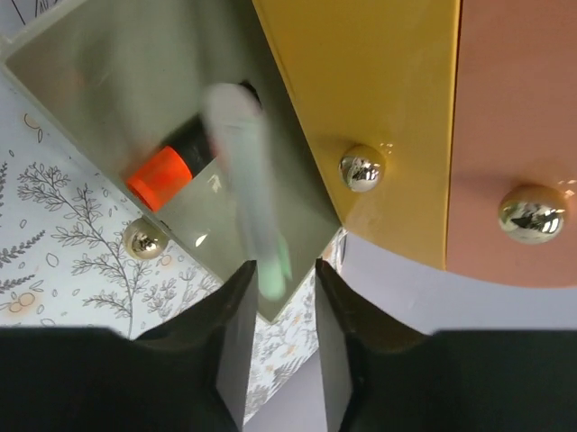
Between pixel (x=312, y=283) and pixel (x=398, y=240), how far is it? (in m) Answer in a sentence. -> The Euclidean distance from pixel (x=398, y=240) to pixel (x=312, y=283) measures 0.277 metres.
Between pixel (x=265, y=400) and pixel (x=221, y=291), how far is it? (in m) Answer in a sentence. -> The Euclidean distance from pixel (x=221, y=291) to pixel (x=265, y=400) measures 0.492 metres.
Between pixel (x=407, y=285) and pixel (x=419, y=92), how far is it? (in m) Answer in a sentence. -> The Euclidean distance from pixel (x=419, y=92) to pixel (x=407, y=285) measures 0.423 metres.
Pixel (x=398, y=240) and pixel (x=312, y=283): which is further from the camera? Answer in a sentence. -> For pixel (x=398, y=240) versus pixel (x=312, y=283), the deeper object is pixel (x=312, y=283).
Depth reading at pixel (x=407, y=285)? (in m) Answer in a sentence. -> Seen from the camera, pixel (x=407, y=285) lies at a depth of 0.507 metres.
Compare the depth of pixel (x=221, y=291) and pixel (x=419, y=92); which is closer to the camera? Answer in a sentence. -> Between pixel (x=221, y=291) and pixel (x=419, y=92), the one more in the foreground is pixel (x=221, y=291).
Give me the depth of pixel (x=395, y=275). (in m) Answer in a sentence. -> From the viewpoint of this photo, pixel (x=395, y=275) is 0.516 metres away.
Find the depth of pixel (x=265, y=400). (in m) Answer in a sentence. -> Pixel (x=265, y=400) lies at roughly 0.527 metres from the camera.
